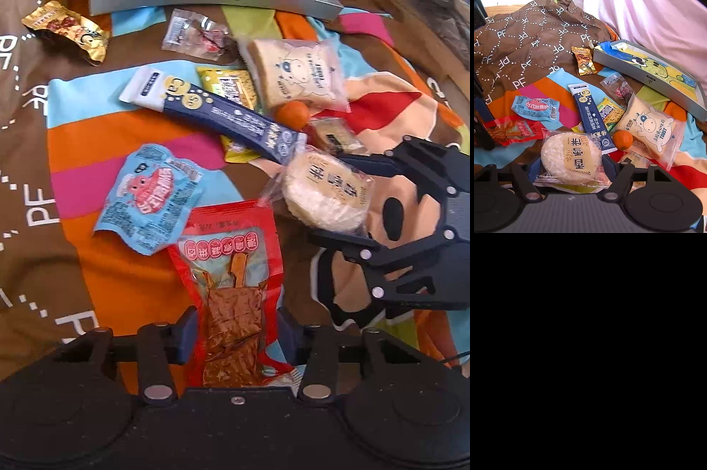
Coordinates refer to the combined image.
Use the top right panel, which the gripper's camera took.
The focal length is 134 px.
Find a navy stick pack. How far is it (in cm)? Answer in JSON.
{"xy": [588, 117], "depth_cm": 23.2}
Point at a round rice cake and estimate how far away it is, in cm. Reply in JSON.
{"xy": [571, 155], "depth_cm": 13.3}
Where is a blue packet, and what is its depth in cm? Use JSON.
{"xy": [536, 107], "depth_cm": 23.6}
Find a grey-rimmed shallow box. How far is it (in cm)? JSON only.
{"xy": [607, 55], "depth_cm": 29.4}
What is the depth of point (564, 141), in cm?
14.6
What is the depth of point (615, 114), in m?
0.25
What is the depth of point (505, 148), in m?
0.17
